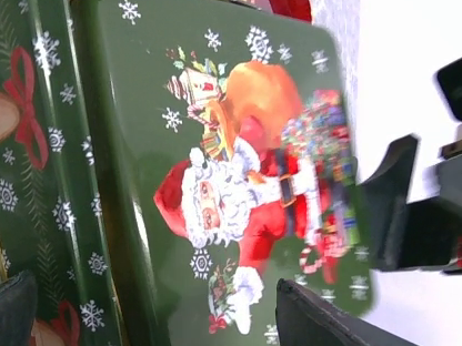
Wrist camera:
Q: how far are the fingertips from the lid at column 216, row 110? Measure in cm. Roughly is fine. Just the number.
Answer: 7
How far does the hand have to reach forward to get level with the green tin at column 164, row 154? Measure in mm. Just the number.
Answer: 34
